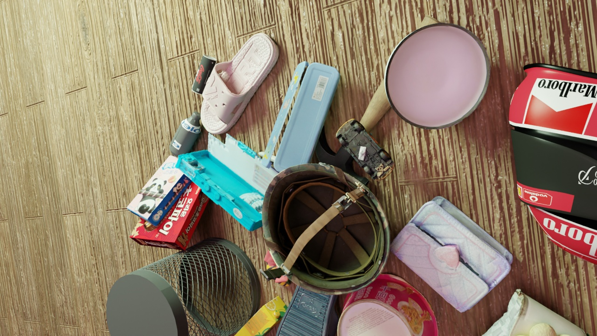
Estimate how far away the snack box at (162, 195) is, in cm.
94.0
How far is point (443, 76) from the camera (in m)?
0.62
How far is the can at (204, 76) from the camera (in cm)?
91.9
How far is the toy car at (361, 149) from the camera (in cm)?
71.5
